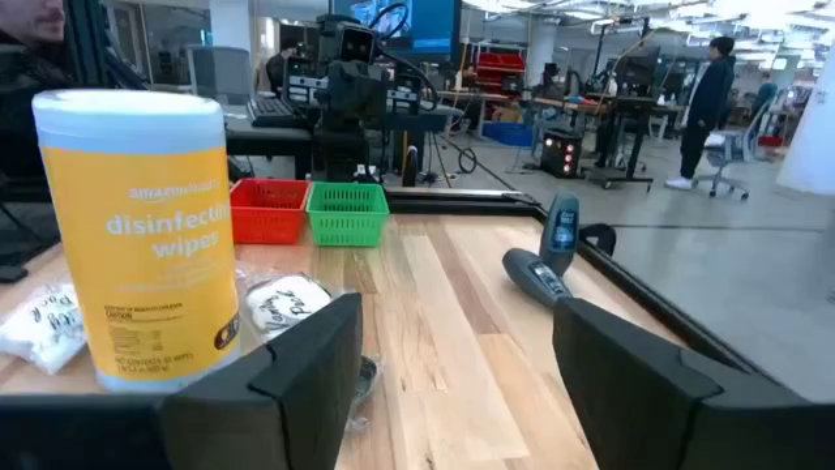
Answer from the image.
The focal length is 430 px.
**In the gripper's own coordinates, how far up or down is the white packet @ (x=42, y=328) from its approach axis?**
130 mm down

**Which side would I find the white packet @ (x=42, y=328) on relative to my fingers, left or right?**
left

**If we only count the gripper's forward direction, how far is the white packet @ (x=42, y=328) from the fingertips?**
192 mm

